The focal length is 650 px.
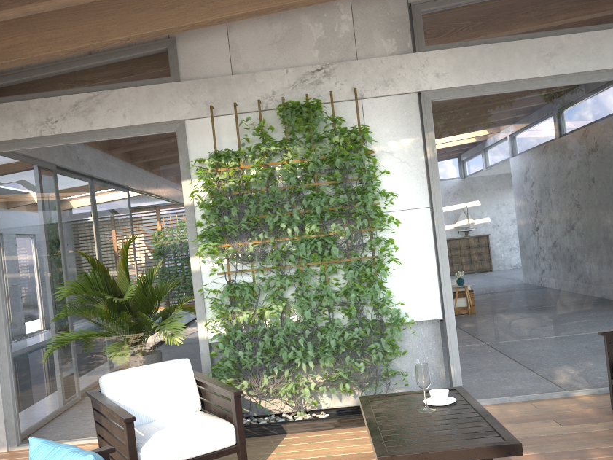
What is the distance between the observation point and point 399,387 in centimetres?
550

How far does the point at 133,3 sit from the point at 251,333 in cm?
278

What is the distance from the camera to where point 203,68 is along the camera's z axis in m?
5.49

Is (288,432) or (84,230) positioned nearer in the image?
(288,432)

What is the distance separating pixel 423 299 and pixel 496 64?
204 centimetres

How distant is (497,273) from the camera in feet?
17.9

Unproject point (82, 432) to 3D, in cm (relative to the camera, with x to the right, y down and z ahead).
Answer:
(-193, 174, 547)

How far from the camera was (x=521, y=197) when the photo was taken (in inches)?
215

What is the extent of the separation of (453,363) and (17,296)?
148 inches

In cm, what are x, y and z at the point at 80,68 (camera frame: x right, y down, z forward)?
(-195, -139, 553)

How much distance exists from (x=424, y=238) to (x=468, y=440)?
2.37m

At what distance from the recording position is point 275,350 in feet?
17.5

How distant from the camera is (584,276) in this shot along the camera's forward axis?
5456 millimetres

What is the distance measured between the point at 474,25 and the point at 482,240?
1798mm

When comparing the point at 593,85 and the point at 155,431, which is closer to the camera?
the point at 155,431

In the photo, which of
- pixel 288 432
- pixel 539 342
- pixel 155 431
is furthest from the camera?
pixel 539 342

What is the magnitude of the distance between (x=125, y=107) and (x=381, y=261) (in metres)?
2.52

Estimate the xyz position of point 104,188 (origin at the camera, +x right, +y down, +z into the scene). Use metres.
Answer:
(-1.74, -0.36, 5.50)

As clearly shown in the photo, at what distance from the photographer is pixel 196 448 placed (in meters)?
3.98

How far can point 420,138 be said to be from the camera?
547 centimetres

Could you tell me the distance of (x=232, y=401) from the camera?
419 cm

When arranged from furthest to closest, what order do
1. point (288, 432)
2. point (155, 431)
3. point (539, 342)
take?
point (539, 342) → point (288, 432) → point (155, 431)

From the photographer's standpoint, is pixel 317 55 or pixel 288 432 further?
pixel 317 55
